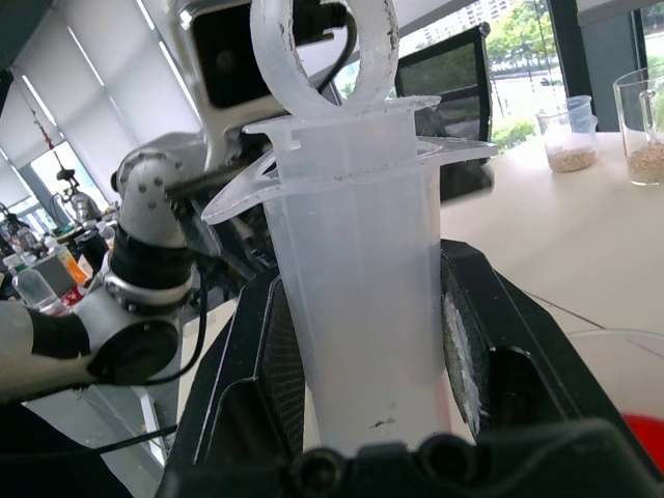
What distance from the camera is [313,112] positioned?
72mm

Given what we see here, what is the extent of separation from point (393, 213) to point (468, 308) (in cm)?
2.1

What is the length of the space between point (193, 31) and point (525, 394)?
0.156 m

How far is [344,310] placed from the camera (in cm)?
7.9

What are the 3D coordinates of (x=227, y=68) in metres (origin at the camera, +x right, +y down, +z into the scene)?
(-0.039, -0.071, 0.162)

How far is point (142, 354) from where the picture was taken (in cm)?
31.9

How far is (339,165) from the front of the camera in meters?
0.072

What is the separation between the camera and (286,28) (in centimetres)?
6.9

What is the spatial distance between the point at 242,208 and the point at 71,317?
0.291 metres

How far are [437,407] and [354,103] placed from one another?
0.219ft

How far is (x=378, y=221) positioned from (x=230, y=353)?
0.034m

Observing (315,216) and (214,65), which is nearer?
(315,216)

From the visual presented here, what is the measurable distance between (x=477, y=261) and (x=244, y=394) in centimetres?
4.9

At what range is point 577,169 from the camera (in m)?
0.602

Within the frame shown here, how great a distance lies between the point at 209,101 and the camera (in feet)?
0.531

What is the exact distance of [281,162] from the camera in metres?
0.076

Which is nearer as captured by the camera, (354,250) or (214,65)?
(354,250)

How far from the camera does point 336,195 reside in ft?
0.235

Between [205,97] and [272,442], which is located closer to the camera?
[272,442]

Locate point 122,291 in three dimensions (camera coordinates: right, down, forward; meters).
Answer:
(-0.147, 0.030, 0.294)

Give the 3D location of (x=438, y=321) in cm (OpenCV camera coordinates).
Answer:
(2.3, 1.5, 8.4)
